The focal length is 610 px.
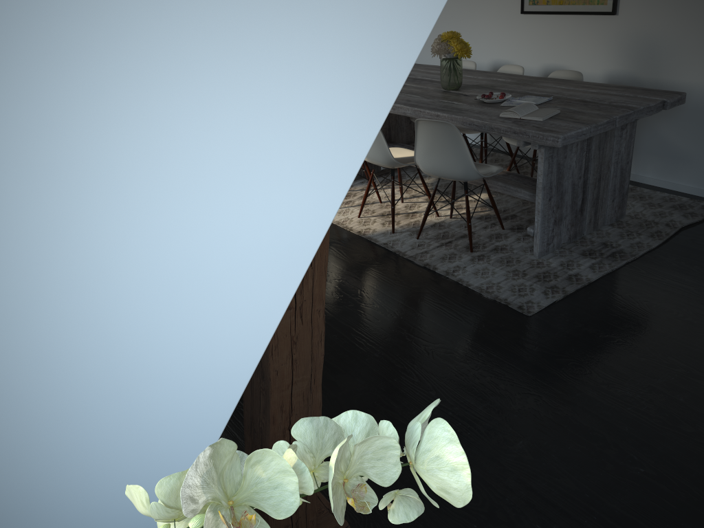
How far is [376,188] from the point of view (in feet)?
14.5

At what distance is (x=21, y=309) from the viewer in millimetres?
522

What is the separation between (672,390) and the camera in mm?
2384

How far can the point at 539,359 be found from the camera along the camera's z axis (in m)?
2.63

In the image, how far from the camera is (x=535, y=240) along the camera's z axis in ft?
11.3

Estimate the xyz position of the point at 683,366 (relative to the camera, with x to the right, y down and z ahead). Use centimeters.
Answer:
(136, 42, 251)

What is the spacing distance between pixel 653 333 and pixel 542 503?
3.83 ft

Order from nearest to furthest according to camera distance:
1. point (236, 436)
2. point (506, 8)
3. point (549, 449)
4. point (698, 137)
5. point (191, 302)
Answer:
point (191, 302)
point (549, 449)
point (236, 436)
point (698, 137)
point (506, 8)

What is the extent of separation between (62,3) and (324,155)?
281mm

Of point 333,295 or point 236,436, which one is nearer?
point 236,436

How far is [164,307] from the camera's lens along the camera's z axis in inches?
23.6

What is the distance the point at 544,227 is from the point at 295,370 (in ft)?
7.64

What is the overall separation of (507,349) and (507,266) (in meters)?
0.80

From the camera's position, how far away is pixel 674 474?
2.01m

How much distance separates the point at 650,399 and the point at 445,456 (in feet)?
7.68

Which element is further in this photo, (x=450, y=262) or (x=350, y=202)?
(x=350, y=202)

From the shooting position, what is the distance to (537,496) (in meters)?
1.98

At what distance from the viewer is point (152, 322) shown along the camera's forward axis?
597mm

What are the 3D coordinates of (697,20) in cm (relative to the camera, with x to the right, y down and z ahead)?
(213, -150, 376)

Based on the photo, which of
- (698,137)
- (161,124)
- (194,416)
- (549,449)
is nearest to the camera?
(161,124)

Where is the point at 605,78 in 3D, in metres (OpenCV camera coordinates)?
(1.82, -1.34, 4.38)

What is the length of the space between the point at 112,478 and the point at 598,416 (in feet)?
6.77

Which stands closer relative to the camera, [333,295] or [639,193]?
[333,295]
